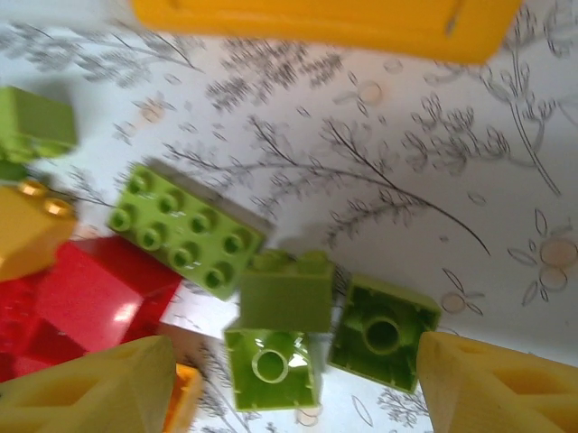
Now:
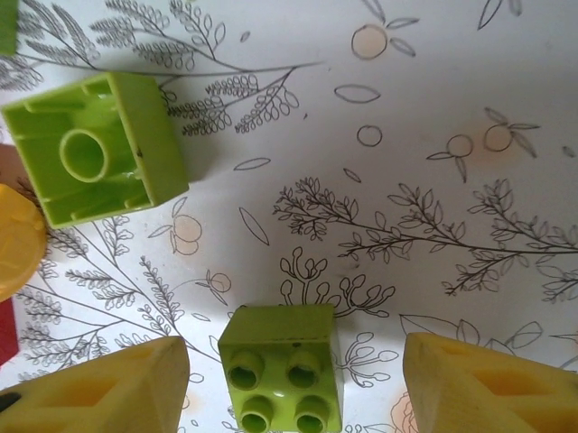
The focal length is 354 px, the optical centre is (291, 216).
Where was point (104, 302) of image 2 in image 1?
out of view
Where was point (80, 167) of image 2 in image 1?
[264, 371]
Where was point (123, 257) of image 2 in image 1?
[254, 422]
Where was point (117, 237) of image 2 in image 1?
hidden
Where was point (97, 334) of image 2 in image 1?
out of view
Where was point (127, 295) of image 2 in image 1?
out of view
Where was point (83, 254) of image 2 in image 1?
[222, 416]
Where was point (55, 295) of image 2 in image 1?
out of view
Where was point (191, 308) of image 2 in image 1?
out of view
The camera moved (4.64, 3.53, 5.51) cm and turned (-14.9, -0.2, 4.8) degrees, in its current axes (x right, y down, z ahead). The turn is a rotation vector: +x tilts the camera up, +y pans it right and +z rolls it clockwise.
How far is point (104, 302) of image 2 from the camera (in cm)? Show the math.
In image 1: out of view, so can't triangulate
Depth: about 12.4 cm
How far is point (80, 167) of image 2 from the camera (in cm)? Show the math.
In image 1: (264, 371)
Lens distortion: small
Corrected for the turn = (264, 371) rotated by (14.9, 0.2, -4.8) degrees = (276, 272)
Disparity in x = 276 - 80 = 196 px
Pixels from centre = 276 - 291 = -15 px
Depth = (focal length * move right - pixels from centre * move ahead) / disparity = (354 * 4.64 - (-15) * 5.51) / 196 = (1642.56 - (-82.65)) / 196 = 1725.21 / 196 = 8.8 cm
